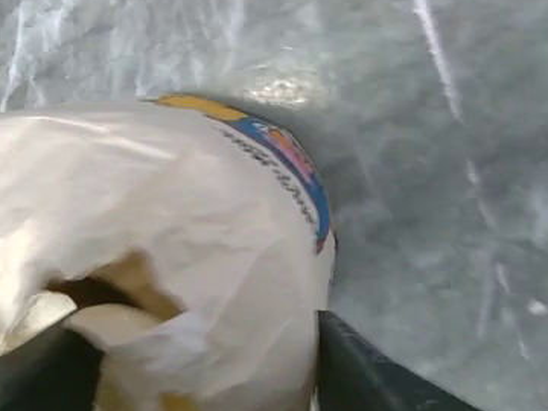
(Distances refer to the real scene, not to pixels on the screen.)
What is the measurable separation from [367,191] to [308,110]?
0.123ft

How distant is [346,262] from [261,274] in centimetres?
11.7

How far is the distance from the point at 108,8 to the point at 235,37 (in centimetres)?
5.1

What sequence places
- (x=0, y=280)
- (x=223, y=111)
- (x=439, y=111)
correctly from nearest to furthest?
(x=0, y=280) < (x=223, y=111) < (x=439, y=111)

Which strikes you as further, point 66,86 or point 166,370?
point 66,86

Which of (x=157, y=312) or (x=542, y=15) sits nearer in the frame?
(x=157, y=312)

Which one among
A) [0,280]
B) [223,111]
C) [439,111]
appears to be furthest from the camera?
[439,111]

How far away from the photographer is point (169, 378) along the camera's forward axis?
11.2cm

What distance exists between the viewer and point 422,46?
0.713ft

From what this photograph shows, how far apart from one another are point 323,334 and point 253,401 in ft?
0.068

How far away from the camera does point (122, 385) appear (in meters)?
0.116

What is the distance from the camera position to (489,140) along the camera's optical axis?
0.720 feet

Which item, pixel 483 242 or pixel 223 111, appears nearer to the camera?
pixel 223 111

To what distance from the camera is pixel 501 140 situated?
0.219 m

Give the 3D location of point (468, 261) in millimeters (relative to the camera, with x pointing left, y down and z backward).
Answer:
(-72, 21, -228)

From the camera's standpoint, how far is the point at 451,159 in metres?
0.222

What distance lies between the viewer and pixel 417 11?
0.216 metres

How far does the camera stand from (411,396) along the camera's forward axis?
0.296 ft

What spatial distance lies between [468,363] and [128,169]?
170mm

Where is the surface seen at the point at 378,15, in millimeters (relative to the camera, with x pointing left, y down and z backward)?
(-36, -66, -218)

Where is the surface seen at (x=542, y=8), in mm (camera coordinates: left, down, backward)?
(-89, -65, -210)

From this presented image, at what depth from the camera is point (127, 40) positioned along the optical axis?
232 millimetres

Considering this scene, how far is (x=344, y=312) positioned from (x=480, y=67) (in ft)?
0.336
